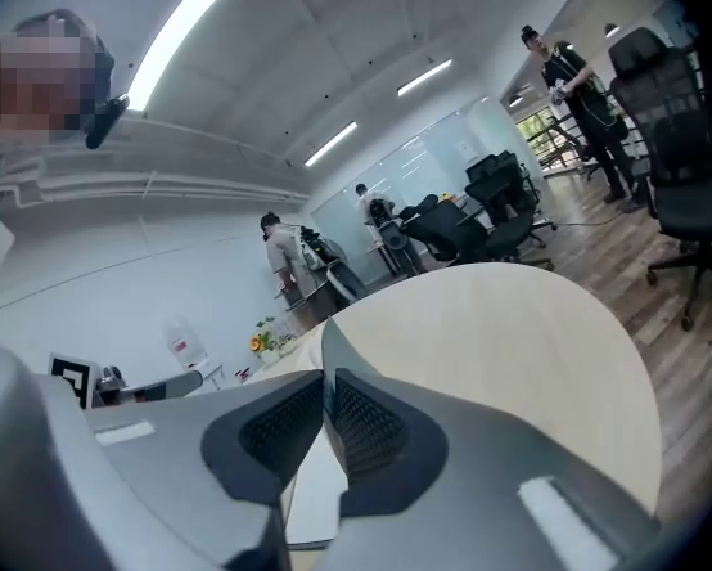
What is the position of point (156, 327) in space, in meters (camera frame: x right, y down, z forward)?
(-1.850, 0.425, 1.258)

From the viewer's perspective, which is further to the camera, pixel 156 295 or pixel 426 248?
pixel 426 248

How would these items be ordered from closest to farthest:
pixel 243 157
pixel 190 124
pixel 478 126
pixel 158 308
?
pixel 158 308, pixel 190 124, pixel 243 157, pixel 478 126

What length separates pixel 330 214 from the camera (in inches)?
180.79

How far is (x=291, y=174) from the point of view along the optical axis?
4181mm

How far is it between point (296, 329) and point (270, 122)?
3.52 metres

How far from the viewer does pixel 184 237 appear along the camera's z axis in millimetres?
1841

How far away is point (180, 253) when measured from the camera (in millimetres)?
1731

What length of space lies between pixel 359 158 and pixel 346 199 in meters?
1.02

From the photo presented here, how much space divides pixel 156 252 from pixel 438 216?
295.6 cm

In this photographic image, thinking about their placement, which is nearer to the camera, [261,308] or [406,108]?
[261,308]

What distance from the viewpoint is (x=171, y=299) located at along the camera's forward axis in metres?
1.49

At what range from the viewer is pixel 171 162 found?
5.662 feet

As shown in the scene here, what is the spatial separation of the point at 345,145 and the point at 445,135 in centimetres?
229.6

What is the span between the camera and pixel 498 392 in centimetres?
18.1

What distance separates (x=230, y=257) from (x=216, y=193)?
939mm

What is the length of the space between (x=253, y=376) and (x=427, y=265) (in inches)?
126.58

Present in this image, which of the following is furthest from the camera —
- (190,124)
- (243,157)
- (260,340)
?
(243,157)

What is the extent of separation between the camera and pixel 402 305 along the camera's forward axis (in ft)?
1.86

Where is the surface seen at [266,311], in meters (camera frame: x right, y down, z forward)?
(-1.242, 0.380, 2.528)

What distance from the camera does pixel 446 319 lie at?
1.228 ft

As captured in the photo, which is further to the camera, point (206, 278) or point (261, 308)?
point (261, 308)

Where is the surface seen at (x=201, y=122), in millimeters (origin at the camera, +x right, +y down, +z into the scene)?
(-2135, -2308, 1695)
